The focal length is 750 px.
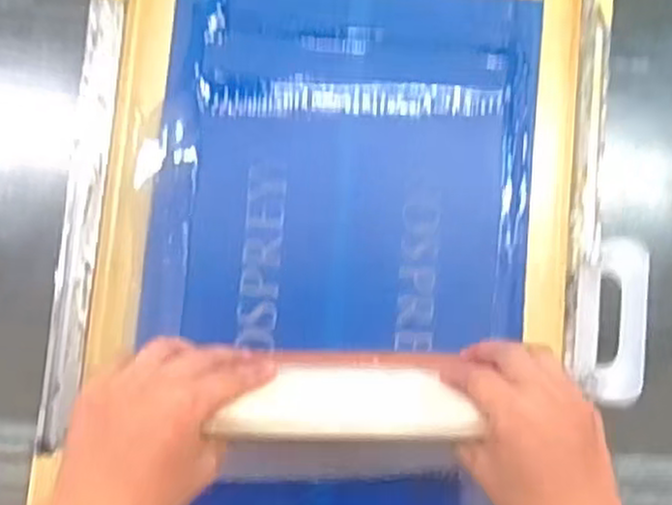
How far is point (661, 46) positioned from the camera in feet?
2.002

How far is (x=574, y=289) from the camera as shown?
0.563 m

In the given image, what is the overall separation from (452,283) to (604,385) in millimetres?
138

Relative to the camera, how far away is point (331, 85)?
0.599m

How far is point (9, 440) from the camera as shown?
578 mm

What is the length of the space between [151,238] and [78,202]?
57 mm

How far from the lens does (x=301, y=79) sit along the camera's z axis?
0.601 metres

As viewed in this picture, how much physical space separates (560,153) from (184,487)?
36.8 centimetres

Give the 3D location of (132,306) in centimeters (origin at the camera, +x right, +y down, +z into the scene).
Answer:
(-15.1, 4.0, 58.1)

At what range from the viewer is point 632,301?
0.532m

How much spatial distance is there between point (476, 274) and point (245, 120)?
0.219 metres

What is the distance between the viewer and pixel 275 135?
59.9 cm

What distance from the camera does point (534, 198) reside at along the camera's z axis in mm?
588

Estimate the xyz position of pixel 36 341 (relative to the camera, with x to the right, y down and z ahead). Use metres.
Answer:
(-0.223, 0.066, 0.587)

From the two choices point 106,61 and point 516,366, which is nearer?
point 516,366

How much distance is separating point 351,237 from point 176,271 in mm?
135

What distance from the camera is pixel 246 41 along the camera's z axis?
59.9cm

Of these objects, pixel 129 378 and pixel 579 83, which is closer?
pixel 129 378

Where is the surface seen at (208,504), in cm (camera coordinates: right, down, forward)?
(-9.4, 19.0, 57.7)

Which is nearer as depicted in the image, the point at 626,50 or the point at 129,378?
the point at 129,378

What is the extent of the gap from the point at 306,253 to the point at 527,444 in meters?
0.240
